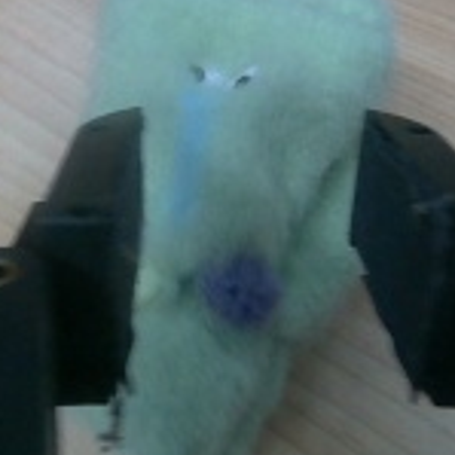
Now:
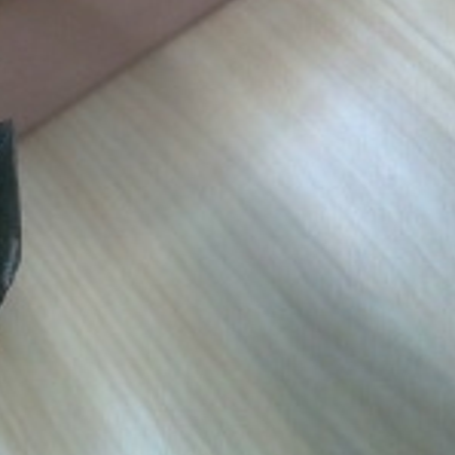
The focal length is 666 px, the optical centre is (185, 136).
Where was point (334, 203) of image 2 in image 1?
[80, 26]
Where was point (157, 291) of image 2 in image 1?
out of view
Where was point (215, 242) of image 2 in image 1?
out of view
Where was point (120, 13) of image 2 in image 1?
out of view
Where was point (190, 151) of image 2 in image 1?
out of view
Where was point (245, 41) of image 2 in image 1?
out of view
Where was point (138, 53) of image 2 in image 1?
out of view
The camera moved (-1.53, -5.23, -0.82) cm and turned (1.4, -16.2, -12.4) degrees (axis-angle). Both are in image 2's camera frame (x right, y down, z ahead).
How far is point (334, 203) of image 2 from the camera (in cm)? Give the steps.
Same point in image 1: (80, 26)
Lens distortion: small
Without the rotation = (80, 26) rotated by (-1.4, 16.2, 12.4) degrees = (293, 43)
Shift in y = 43 − 203 = -160 px
Pixels from centre = 43 − 136 = -93 px
Depth = (focal length × move down − pixels from centre × move ahead) / shift = (666 × (-5.23) − (-93) × (-0.82)) / (-160) = (-3483.18 − 76.26) / (-160) = -3559.44 / (-160) = 22.2 cm
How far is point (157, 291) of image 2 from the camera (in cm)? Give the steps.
Same point in image 1: out of view, so can't triangulate
Estimated depth ≈ 22.0 cm
